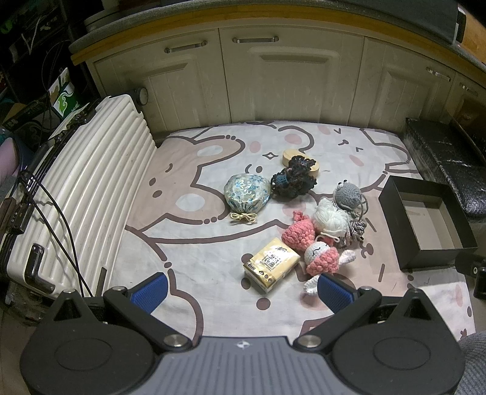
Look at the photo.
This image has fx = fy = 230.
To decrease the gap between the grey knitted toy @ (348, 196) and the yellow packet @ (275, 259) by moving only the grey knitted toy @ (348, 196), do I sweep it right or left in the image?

left

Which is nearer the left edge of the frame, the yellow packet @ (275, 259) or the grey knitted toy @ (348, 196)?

the yellow packet

